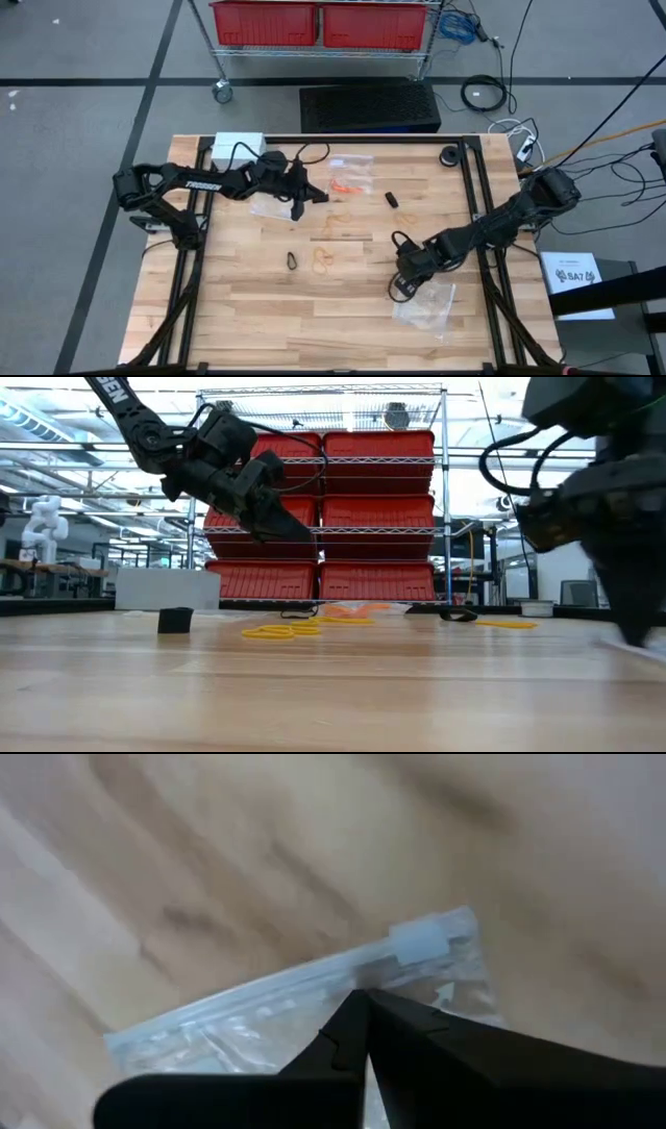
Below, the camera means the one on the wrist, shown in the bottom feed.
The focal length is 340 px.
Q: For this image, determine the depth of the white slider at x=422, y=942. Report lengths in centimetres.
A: It's 10 centimetres away.
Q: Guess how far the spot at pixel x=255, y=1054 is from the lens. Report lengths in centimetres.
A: I'd say 13 centimetres.
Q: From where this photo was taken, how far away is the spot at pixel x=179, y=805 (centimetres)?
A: It's roughly 11 centimetres from the lens.
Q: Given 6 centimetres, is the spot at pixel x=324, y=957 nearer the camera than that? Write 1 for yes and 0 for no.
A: 0
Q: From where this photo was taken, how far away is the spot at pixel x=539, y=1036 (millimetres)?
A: Somewhere near 95 millimetres.
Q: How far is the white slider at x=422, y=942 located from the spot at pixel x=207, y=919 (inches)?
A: It's about 3 inches.
